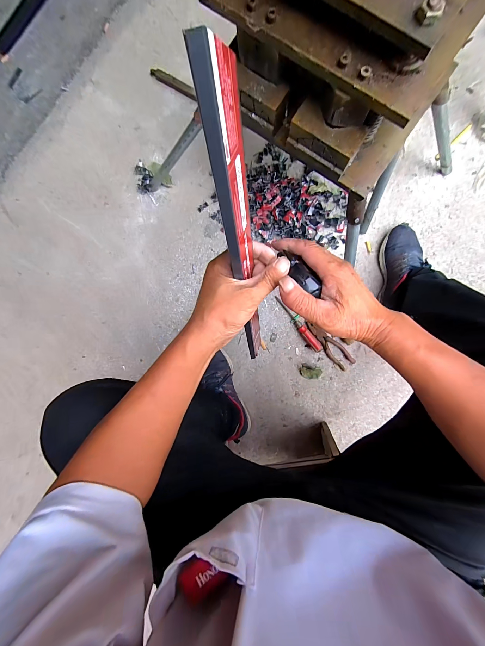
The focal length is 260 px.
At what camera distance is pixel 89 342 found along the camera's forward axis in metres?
0.804

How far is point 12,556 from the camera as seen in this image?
0.624ft

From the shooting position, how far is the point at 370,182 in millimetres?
442

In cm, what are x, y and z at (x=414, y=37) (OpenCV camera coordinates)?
(18.6, -30.9, 27.6)

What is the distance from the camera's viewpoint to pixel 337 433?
74.5 cm

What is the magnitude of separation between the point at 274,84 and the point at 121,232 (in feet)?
1.932

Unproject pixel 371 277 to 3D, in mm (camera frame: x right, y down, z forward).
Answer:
(379, -133, 751)

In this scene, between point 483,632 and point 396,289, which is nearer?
point 483,632

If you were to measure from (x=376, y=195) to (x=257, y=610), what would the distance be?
0.788 metres

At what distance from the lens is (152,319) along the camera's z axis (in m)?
0.802

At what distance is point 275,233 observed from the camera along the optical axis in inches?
29.95

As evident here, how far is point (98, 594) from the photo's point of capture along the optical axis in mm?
181

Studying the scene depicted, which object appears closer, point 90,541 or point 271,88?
point 90,541

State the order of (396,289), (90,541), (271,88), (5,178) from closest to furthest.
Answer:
(90,541) < (271,88) < (396,289) < (5,178)

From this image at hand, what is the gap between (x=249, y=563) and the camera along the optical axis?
0.682 feet

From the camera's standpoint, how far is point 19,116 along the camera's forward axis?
0.873 meters

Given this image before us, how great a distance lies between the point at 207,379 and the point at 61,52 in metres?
1.202

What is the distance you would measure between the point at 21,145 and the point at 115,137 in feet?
1.124

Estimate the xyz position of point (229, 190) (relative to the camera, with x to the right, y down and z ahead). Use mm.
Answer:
(-10, -101, 195)

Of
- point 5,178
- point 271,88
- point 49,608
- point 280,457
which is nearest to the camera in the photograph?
point 49,608

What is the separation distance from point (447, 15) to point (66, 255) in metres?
0.941

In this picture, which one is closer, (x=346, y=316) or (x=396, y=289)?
(x=346, y=316)

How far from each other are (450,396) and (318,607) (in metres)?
0.219
